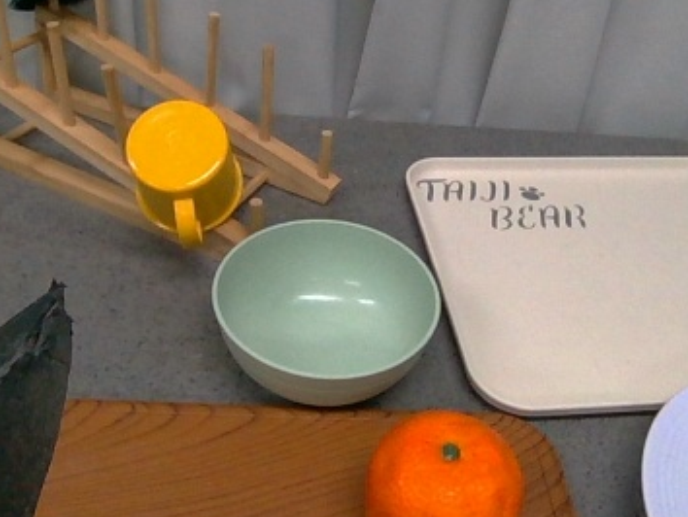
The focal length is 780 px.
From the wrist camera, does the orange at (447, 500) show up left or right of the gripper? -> Right
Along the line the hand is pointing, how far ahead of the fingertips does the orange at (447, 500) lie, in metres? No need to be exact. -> ~0.14 m
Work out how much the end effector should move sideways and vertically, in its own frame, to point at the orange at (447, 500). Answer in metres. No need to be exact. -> Right: 0.05 m and down: 0.21 m
